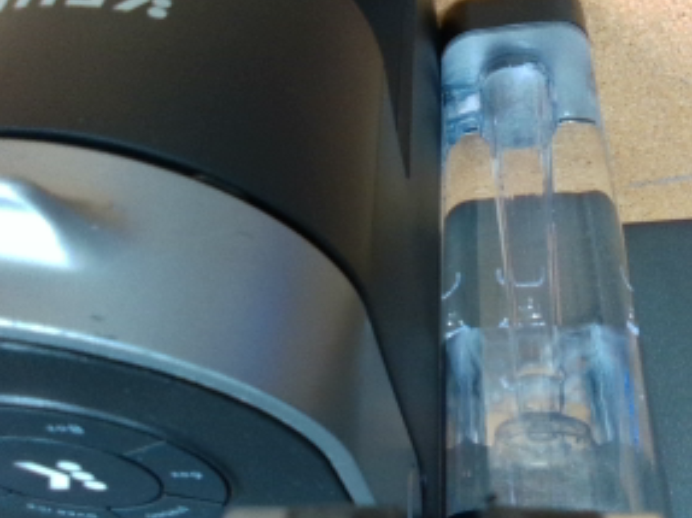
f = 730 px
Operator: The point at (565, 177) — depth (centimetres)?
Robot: 34.3 cm
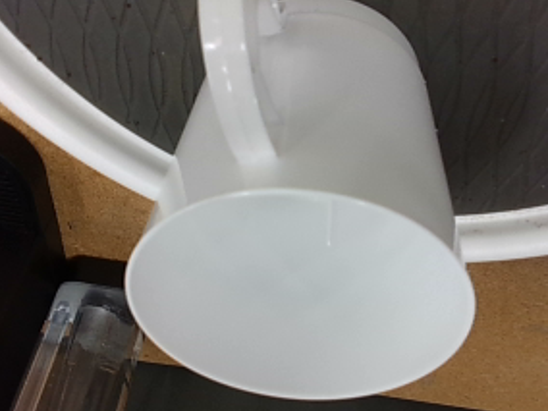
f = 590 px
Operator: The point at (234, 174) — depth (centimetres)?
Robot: 10.7 cm
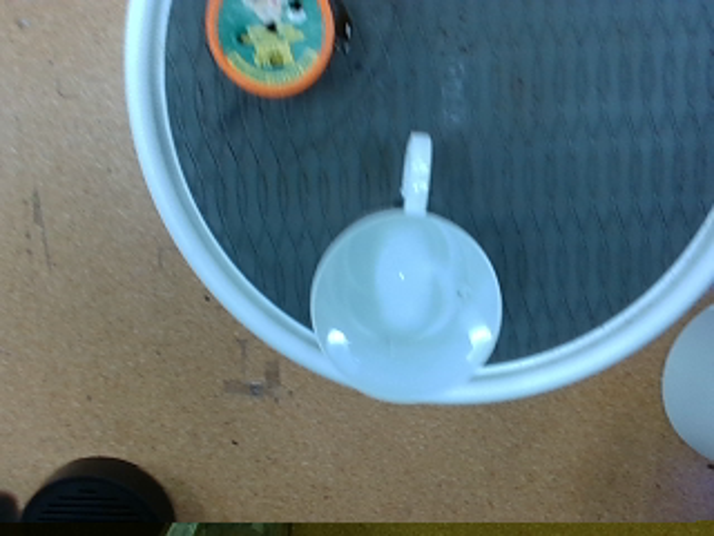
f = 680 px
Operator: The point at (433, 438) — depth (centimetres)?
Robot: 54.9 cm
